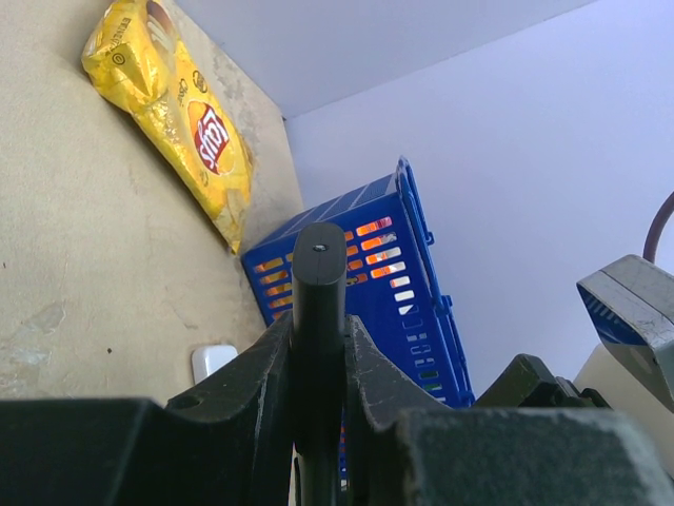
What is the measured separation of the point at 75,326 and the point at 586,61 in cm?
85.1

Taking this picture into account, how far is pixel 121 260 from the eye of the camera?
0.299 metres

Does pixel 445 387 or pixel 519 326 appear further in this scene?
pixel 519 326

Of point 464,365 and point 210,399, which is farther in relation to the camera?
point 464,365

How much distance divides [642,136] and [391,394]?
0.815 meters

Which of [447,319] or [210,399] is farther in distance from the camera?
[447,319]

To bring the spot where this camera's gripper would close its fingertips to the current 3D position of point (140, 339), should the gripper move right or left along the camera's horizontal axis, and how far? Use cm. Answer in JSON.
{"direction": "left", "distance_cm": 13.9}

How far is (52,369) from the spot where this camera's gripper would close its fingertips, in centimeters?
17.9

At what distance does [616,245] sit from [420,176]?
354 mm

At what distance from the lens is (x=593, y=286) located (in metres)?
0.152

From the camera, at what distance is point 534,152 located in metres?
0.731

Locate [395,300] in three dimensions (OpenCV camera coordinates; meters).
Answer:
(0.055, 0.048, 0.440)

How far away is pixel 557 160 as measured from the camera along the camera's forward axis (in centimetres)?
72.0

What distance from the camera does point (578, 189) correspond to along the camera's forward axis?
2.317 ft

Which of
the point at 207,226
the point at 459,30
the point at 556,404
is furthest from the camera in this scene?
the point at 459,30

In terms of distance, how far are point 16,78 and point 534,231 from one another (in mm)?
719

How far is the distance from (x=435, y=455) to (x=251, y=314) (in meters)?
0.448

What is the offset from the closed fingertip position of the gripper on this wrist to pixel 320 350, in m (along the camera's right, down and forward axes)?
(0.002, 0.000, -0.043)

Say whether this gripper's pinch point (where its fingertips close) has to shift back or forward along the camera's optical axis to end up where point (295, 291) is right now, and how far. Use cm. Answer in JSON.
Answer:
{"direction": "back", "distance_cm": 4.8}

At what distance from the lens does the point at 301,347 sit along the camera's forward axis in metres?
0.107

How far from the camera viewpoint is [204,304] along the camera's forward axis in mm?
384

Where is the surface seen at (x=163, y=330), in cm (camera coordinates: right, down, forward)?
(-14.2, 5.8, 32.2)

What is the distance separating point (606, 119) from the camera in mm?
703

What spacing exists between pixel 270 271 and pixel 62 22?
0.929 ft

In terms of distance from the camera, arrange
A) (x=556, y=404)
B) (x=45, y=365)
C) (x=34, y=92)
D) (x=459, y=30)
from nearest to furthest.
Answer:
(x=556, y=404) → (x=45, y=365) → (x=34, y=92) → (x=459, y=30)

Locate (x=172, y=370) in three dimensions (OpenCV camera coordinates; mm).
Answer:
(-134, 89, 318)

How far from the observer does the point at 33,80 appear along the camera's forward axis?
0.875ft
